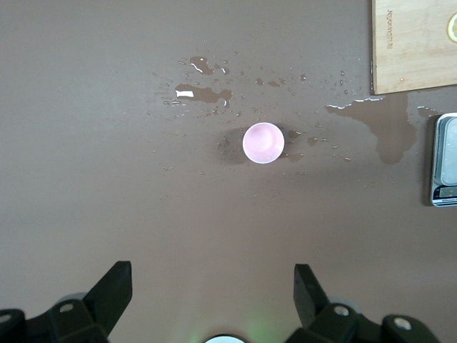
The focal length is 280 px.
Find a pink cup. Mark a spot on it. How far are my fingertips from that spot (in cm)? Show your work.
Where the fingertips would meet: pixel (213, 279), depth ~ 16.4 cm
Pink cup: pixel (263, 141), depth ~ 56.0 cm
Forward = object depth - fingertip depth = 56.0 - 16.4 = 39.6 cm
Right of the fingertips ~ 7.6 cm
Down from the fingertips ~ -12.8 cm
Straight-line distance = sqrt(forward**2 + right**2 + down**2) = sqrt(39.6**2 + 7.6**2 + (-12.8)**2) = 42.3 cm
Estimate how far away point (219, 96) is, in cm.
57.5
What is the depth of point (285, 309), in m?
0.692
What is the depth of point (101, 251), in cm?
65.6
